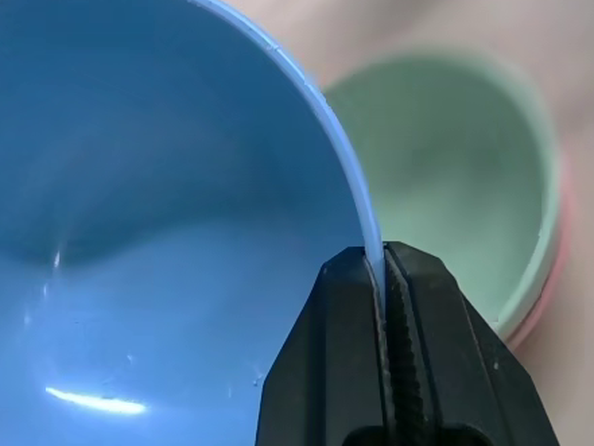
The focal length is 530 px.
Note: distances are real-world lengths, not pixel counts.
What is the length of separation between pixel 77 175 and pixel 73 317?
39 mm

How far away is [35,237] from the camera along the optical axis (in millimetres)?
148

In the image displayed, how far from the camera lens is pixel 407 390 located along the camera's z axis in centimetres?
6.5

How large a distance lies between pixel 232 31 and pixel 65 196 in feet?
0.27

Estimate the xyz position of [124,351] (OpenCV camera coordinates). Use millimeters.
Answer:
(-46, 34, 144)

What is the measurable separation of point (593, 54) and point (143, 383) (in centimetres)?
24.3

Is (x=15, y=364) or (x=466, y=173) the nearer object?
(x=15, y=364)

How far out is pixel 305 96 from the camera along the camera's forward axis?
0.271ft

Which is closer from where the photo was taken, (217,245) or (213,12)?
(213,12)

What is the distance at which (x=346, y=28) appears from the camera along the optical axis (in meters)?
0.35

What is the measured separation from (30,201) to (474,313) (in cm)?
12.1

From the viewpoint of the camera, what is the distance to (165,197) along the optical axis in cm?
13.6

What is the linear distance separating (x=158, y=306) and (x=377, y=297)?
3.28 inches

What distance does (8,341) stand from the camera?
14.7 centimetres

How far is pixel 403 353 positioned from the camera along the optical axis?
6.9 cm

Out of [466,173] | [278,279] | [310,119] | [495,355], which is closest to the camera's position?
[495,355]

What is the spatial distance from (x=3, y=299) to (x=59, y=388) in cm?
2.9

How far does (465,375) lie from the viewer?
0.06 meters

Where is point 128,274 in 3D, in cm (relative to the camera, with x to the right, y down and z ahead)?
(-4.5, 1.4, 14.5)

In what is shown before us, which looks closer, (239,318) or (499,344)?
(499,344)

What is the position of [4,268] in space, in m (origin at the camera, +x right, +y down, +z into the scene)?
(-0.079, 0.012, 0.148)

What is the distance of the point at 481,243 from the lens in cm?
22.2

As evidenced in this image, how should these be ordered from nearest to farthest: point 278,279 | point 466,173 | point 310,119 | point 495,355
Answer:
point 495,355 < point 310,119 < point 278,279 < point 466,173
